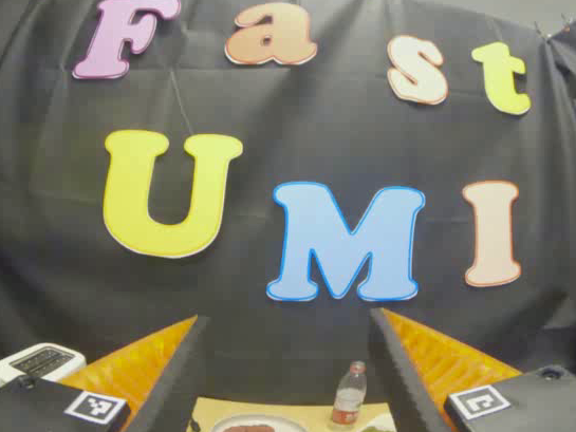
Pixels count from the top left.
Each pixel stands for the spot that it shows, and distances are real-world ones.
Please give distance of the spot at 319,300 from the spot at 77,208.
Answer:
~62.7 centimeters
Estimate the distance between the camera and the spot at 52,288.
Answer:
~72.5 centimeters
How far is the spot at 49,154 from where the picture was taken?
Answer:
~70.3 centimeters
What's the camera's distance to the spot at 319,300?
Answer:
~74.8 centimeters
camera to the spot at 58,21 distance pls
Answer:
~69.1 centimeters
Estimate the camera's range to the spot at 258,334.
Answer:
~75.1 centimeters
Given 160 centimeters, is the spot at 77,208 nearer the camera than that?
Answer:
yes
I'd like to know the distance between the spot at 58,21 and the spot at 49,154.
Answer:
~50.2 centimeters
